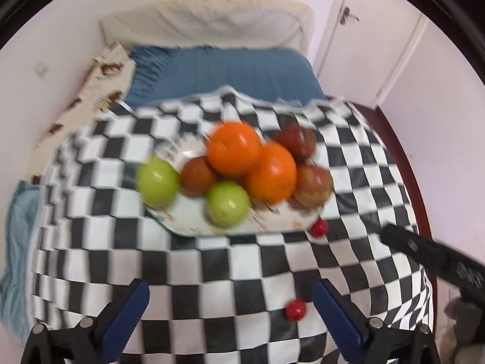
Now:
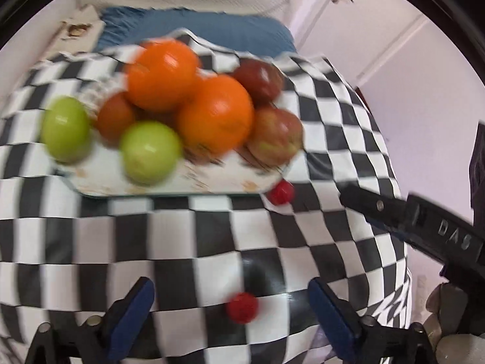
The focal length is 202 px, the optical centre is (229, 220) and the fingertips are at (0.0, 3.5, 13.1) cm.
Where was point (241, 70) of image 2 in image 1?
[283, 134]
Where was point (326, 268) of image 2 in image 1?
[353, 282]
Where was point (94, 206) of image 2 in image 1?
[183, 242]
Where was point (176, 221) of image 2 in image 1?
[247, 252]
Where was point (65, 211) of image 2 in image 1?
[159, 246]
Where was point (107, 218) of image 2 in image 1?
[196, 251]
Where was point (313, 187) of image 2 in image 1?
[342, 221]
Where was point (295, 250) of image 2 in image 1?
[330, 269]
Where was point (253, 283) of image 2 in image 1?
[302, 294]
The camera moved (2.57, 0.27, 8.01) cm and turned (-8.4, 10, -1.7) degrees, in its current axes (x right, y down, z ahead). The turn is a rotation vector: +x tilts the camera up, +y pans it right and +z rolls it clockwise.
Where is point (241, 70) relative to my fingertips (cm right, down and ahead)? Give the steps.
In image 1: (283, 134)
Lens distortion: too large to triangulate
Depth by eye ≈ 17.2 cm
Right of the camera ≈ 1.3 cm
Down from the camera ≈ -16.1 cm
Offset = (right, down, depth) − fingertips = (1.3, -16.1, 17.2) − (0.0, 3.5, 13.1) = (1.3, -19.6, 4.1) cm
Is that point where the fingertips would close? no
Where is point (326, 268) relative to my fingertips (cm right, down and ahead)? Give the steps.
In image 1: (353, 282)
Lens distortion: too large to triangulate
Depth by eye ≈ 18.7 cm
Right of the camera ≈ 10.1 cm
Down from the camera ≈ 4.9 cm
Offset = (right, down, depth) − fingertips = (10.1, 4.9, 18.7) − (0.0, 3.5, 13.1) = (10.1, 1.4, 5.6) cm
Is that point where the fingertips would close? no
